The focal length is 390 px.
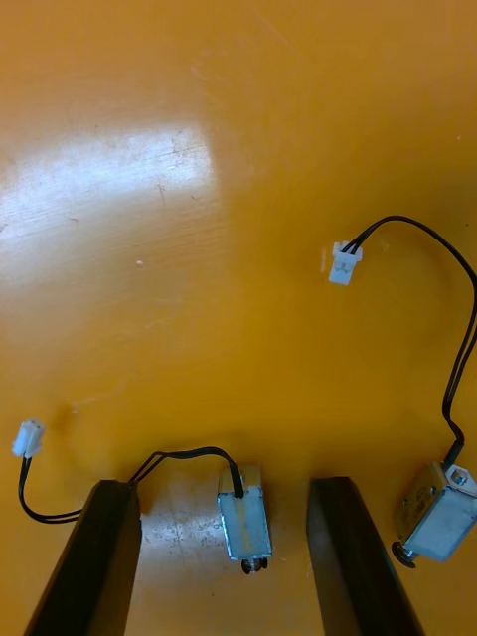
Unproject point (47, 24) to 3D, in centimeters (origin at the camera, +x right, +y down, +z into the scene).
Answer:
(-4.0, -6.2, 8.5)

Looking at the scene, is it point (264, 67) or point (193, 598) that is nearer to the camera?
point (264, 67)

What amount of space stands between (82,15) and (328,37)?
53 mm

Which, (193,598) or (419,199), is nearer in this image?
(419,199)

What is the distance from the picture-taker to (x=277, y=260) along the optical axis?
91mm

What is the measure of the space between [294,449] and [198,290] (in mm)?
48

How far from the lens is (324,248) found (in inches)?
3.53

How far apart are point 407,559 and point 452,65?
11.5 centimetres

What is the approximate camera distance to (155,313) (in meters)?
0.10

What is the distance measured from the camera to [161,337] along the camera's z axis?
0.320 ft

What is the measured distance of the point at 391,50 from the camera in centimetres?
8.0

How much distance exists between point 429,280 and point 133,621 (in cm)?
13.1

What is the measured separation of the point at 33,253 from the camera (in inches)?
3.77

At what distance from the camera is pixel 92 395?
0.10 metres

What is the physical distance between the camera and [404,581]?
10.7 centimetres

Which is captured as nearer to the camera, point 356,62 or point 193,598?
point 356,62

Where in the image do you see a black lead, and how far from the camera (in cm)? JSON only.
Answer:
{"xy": [189, 454], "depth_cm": 10.4}

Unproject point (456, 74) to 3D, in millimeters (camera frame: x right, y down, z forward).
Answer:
(47, -49, 80)
